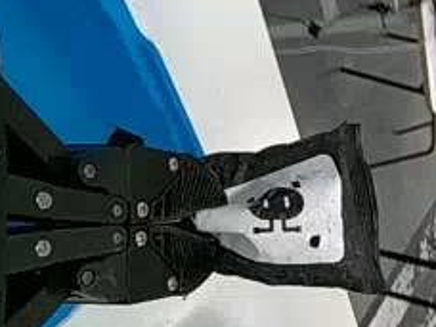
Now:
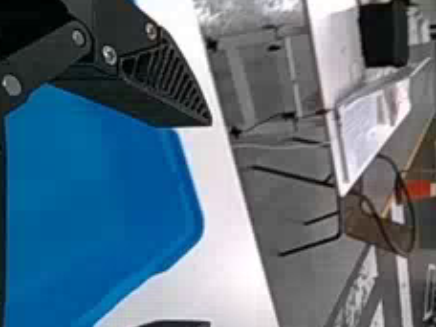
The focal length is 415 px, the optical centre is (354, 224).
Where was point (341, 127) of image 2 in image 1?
out of view
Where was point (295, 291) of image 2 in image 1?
[381, 205]
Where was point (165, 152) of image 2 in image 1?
[143, 79]
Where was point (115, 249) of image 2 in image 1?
hidden
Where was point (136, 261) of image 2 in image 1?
hidden
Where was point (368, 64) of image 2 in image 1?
out of view
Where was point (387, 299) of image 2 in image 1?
out of view
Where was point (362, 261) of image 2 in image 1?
out of view
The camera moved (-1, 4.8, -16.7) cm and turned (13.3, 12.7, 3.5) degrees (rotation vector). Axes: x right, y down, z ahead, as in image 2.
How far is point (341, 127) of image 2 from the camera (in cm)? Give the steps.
Match in image 1: out of view, so can't triangulate
Estimated depth ≈ 121.3 cm
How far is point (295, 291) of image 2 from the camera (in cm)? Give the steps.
Match in image 1: (381, 205)
Lens distortion: small
Without the rotation = (381, 205) rotated by (-13.3, -12.7, -3.5) degrees = (290, 304)
Disparity in y = 304 − 291 = 13 px
Pixels from centre = 304 − 224 = 80 px
Depth = (focal length × move down − pixels from centre × move ahead) ÷ disparity = (415 × 4.8 − 80 × (-16.7)) ÷ 13 = (1992 − (-1336)) ÷ 13 = 3328 ÷ 13 = 256.0 cm
